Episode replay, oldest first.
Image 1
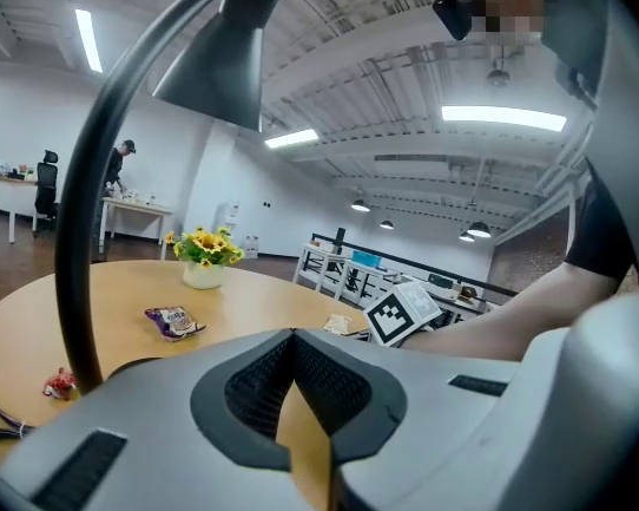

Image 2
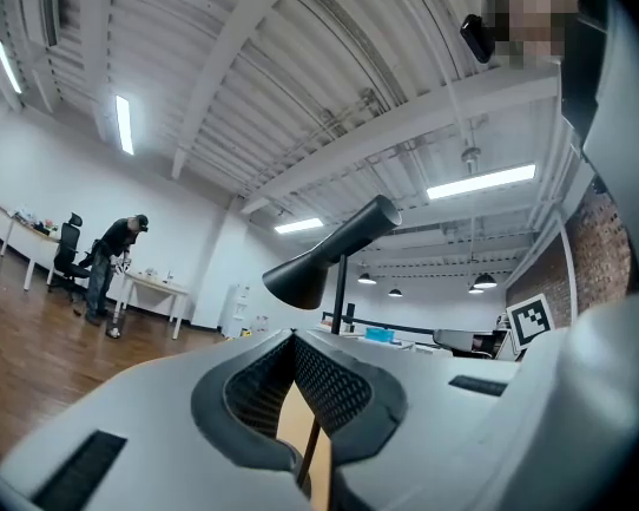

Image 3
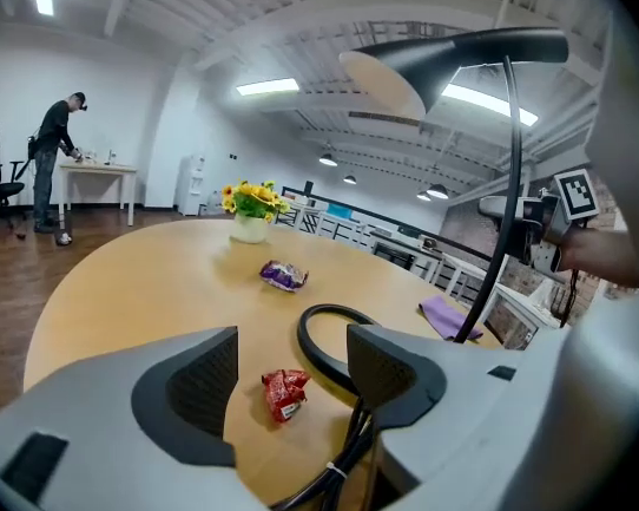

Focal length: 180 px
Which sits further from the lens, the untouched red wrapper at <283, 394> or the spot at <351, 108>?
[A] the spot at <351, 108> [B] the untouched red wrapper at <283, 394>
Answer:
[A]
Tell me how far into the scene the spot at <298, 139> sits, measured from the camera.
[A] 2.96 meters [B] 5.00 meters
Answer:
[B]
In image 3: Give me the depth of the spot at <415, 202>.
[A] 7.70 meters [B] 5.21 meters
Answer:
[B]
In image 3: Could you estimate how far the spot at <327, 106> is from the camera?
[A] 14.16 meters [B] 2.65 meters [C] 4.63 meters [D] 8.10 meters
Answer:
[B]
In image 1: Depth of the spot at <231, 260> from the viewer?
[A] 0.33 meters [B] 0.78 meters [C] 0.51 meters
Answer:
[C]
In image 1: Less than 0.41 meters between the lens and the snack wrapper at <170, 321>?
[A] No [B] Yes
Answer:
[B]
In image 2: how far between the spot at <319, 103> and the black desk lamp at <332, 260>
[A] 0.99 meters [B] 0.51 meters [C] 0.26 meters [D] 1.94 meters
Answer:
[D]
